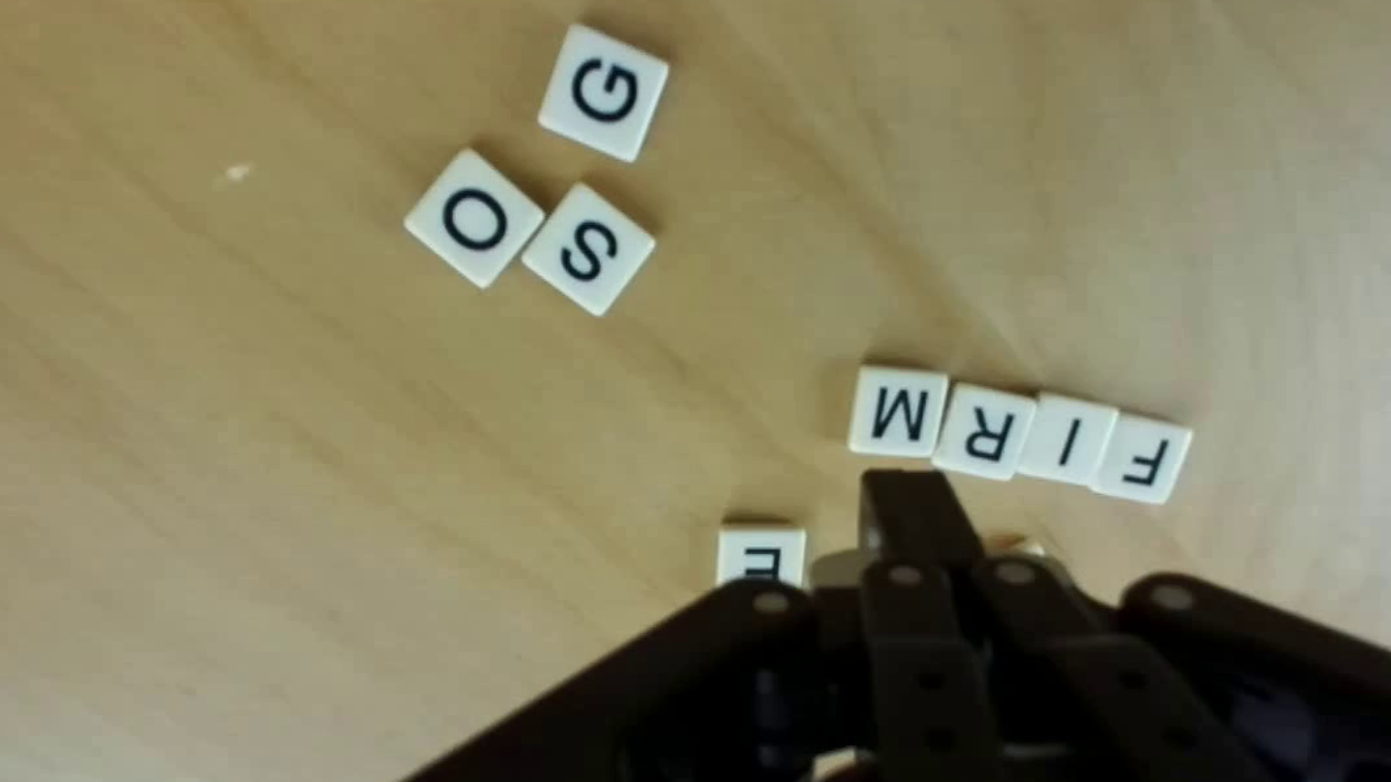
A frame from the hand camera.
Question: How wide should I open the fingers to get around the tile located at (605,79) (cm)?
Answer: 1.9 cm

